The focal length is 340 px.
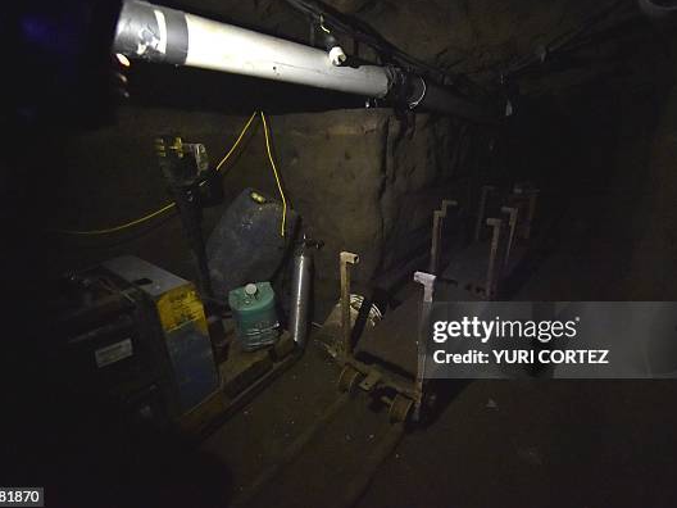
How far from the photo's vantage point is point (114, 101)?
78.0 inches

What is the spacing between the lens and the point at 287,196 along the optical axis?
16.3 ft

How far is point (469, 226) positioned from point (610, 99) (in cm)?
528

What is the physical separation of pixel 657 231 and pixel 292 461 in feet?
12.9

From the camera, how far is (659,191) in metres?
3.03

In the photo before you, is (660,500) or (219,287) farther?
(219,287)

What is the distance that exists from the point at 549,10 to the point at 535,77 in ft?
9.00

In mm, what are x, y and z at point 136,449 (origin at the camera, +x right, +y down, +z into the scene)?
(-1666, 1618, 2841)

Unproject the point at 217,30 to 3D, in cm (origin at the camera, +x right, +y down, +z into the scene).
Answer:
(-73, -136, 207)

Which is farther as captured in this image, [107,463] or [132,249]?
[132,249]

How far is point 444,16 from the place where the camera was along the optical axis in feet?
10.1

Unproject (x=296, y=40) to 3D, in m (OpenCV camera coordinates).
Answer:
(-0.41, -2.13, 3.36)

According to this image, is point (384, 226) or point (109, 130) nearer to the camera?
point (109, 130)

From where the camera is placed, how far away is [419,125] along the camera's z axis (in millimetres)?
4653

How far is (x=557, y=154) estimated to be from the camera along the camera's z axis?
10127 millimetres

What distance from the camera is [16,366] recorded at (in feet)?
7.16

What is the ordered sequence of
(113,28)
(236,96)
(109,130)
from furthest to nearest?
(236,96), (109,130), (113,28)

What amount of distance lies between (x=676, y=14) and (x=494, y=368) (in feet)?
11.9

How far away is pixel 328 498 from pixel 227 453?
103 centimetres

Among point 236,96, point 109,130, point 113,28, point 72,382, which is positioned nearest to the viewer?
point 113,28

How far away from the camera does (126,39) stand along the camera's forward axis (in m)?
1.78

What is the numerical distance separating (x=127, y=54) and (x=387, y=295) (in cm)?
380

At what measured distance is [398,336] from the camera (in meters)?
3.63
